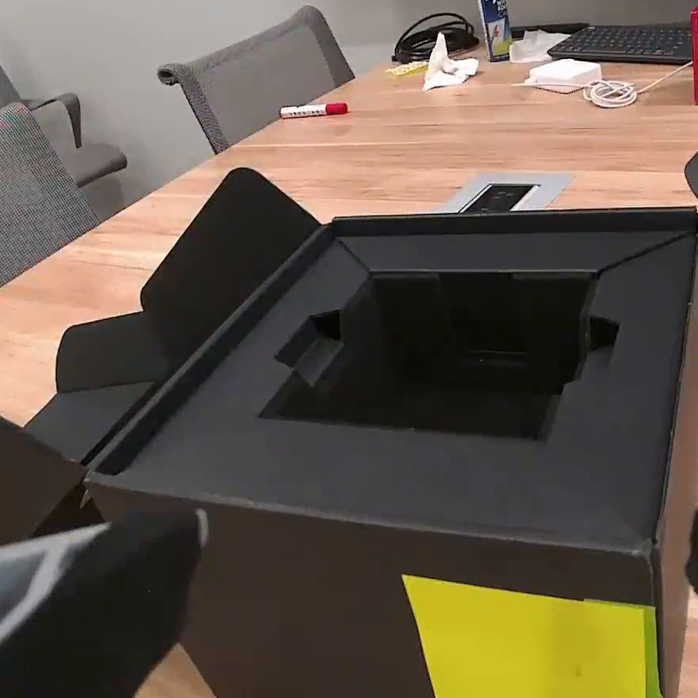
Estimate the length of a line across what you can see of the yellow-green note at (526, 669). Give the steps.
Real size ≈ 8.0 cm
Edges: (424, 656), (658, 686)
Size in pixels = √((658 - 424)² + (686 - 656)²) = 236 px
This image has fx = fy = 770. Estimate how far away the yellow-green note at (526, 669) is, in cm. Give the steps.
Depth = focal length × real size / size in pixels = 770 × 8.0 / 236 = 26.1 cm
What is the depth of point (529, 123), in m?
1.039
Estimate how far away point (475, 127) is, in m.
1.072
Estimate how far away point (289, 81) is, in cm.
143.4
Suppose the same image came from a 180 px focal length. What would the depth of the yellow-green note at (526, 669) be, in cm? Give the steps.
Depth = focal length × real size / size in pixels = 180 × 8.0 / 236 = 6.1 cm
